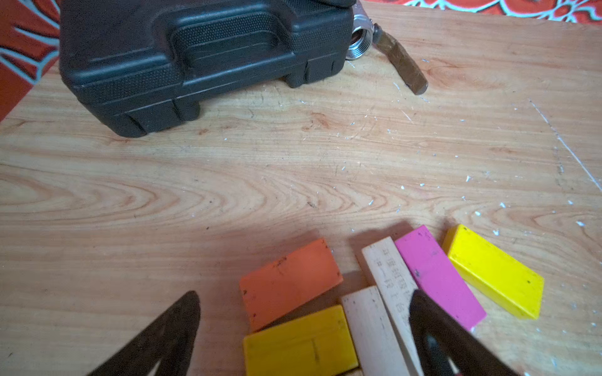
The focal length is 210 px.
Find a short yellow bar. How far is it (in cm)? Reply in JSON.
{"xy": [488, 268], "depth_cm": 14.4}
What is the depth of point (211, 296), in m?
0.138
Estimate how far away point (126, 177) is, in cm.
17.2
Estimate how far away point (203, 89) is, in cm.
17.3
